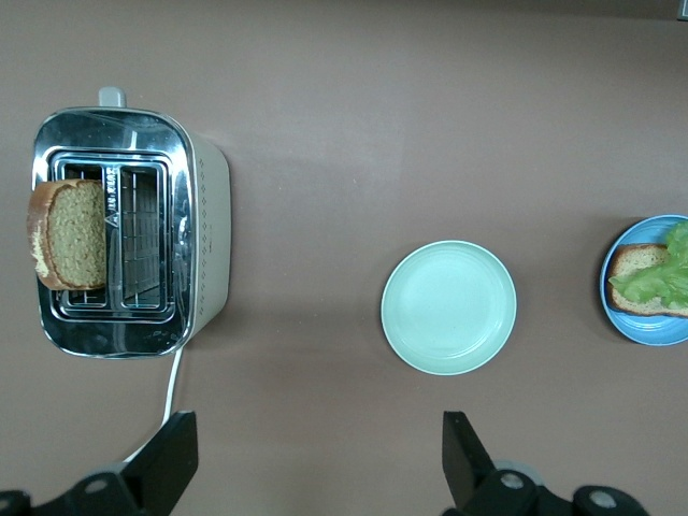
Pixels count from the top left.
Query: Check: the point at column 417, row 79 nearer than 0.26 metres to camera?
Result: nope
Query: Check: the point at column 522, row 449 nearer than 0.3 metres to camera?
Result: nope
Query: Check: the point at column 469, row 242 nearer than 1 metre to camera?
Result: yep
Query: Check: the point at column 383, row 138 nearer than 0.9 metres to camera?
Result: yep
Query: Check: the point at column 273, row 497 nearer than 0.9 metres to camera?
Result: yep
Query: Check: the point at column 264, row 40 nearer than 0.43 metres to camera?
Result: nope
